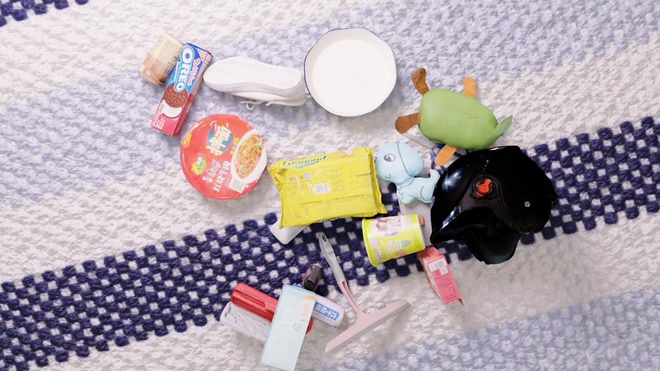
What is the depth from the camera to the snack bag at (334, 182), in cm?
105.4
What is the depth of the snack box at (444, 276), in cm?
107.1
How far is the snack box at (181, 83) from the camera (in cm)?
107.1
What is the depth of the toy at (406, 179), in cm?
107.9
